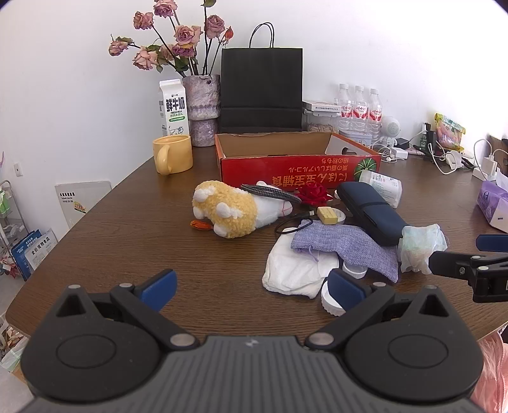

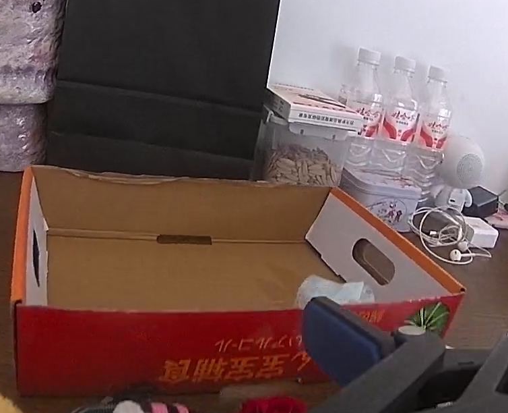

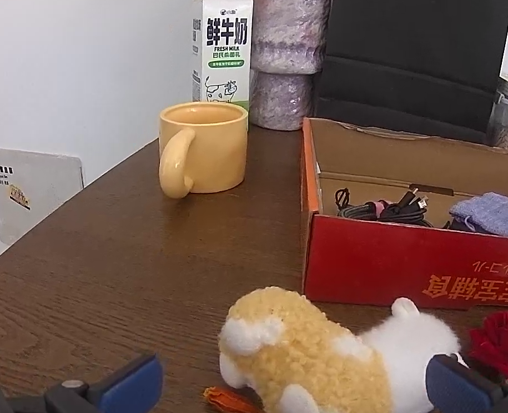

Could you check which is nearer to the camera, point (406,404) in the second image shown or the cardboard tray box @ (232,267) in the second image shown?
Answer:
Point (406,404) in the second image shown
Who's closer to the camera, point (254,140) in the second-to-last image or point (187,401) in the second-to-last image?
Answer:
Point (187,401) in the second-to-last image
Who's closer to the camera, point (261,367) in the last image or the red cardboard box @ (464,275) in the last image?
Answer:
Point (261,367) in the last image
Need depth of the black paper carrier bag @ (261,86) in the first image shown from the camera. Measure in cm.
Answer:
65.5 cm
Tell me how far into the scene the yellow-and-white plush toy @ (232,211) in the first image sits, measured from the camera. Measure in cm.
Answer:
28.2 cm
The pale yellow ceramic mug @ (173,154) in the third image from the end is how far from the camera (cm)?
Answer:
51.1 cm
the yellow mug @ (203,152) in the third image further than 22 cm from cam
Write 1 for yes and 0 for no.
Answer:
1
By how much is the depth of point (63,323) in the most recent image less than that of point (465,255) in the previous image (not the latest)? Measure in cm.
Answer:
37.4 cm
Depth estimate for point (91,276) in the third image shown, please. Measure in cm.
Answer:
30.6 cm
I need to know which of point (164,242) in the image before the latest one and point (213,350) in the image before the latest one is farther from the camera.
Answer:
Point (164,242) in the image before the latest one
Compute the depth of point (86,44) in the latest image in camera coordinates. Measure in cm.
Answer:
80.1 cm
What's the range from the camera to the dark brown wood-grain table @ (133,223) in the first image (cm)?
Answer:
34.8 cm
